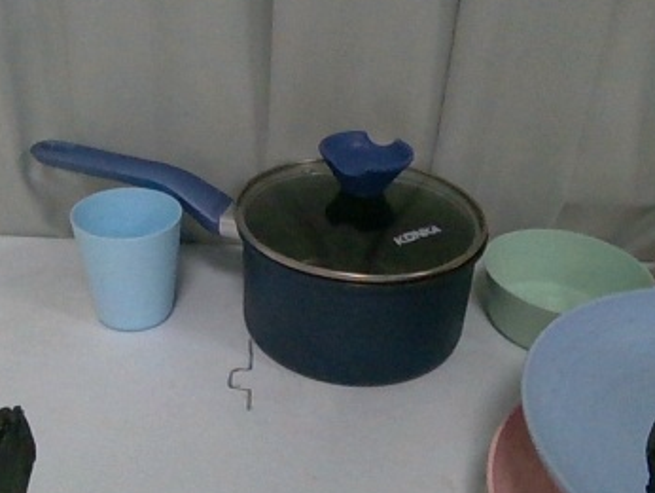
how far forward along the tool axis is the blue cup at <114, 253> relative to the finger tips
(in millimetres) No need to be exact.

361 mm

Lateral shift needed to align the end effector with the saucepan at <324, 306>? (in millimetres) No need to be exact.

right 35 mm

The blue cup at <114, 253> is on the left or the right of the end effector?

left

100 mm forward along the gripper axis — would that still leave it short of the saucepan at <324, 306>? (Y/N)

Y

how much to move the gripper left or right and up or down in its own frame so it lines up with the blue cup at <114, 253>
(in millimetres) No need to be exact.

left 102 mm, down 181 mm

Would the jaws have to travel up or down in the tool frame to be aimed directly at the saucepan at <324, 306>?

down

